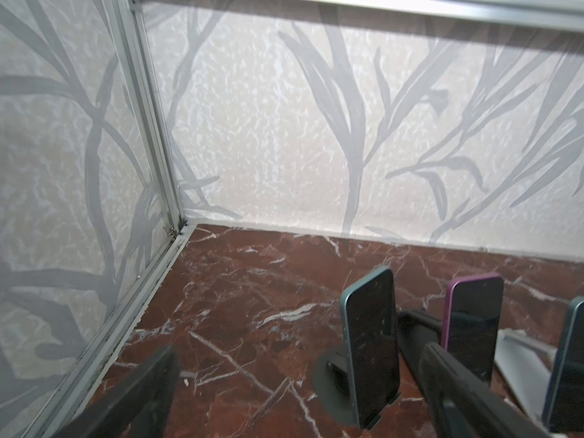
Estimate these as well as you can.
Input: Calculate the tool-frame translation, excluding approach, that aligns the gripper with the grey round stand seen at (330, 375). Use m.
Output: right: 0.041; down: 0.224
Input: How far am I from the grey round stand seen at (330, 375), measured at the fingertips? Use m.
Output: 0.266
